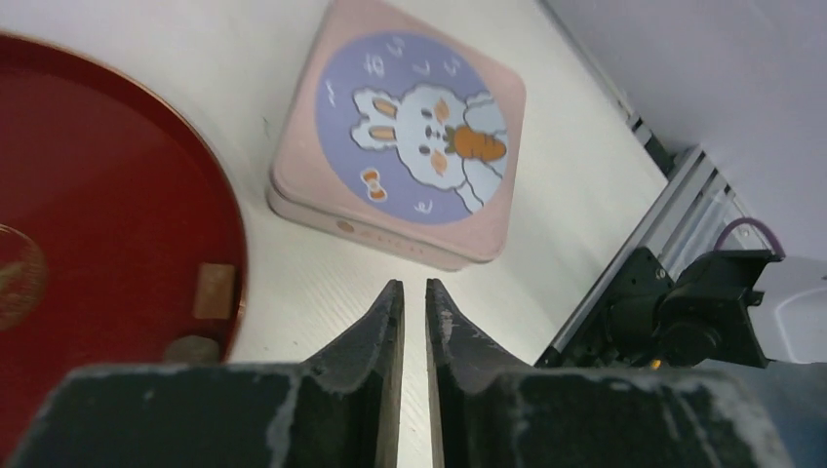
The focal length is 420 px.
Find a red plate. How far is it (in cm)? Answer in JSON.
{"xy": [119, 207], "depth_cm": 28.0}
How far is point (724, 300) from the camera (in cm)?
30.1
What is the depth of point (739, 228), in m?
0.563
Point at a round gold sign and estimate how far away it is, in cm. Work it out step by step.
Position in the image: (21, 253)
Opposite edges: (23, 234), (23, 319)
Apparent size = 319 - 234 = 85 px
Physical size ≈ 5.2 cm
Distance = focal length * physical size / apparent size = 420 * 5.2 / 85 = 25.7 cm
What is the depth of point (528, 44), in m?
0.481
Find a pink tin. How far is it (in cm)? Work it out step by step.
Position in the image: (394, 166)
Opposite edges: (295, 97), (515, 169)
Apparent size = sqrt((515 - 295)^2 + (169 - 97)^2) = 231 px
Physical size ≈ 17.9 cm
Distance = focal length * physical size / apparent size = 420 * 17.9 / 231 = 32.5 cm
